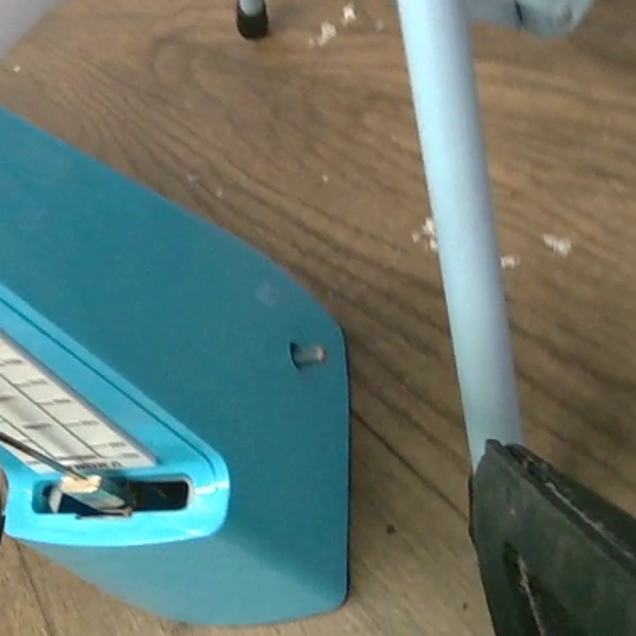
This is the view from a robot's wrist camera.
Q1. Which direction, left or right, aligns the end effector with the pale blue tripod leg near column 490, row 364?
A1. right

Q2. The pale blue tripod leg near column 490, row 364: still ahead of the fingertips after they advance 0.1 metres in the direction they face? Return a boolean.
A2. false

